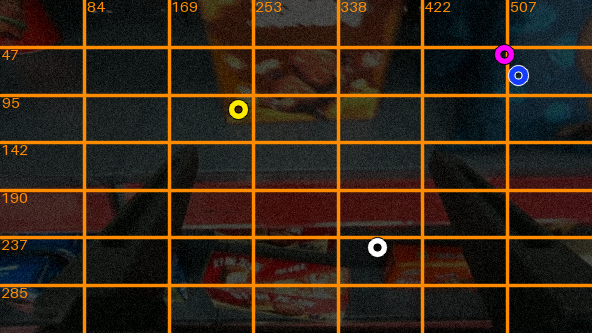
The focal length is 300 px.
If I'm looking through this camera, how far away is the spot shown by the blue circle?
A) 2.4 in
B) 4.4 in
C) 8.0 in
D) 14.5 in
C) 8.0 in

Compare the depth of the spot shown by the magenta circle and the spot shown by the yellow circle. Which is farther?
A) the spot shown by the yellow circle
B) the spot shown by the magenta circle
A) the spot shown by the yellow circle

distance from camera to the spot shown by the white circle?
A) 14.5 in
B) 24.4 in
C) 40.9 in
B) 24.4 in

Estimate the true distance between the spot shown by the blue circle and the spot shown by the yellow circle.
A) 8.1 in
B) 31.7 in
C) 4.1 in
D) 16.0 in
A) 8.1 in

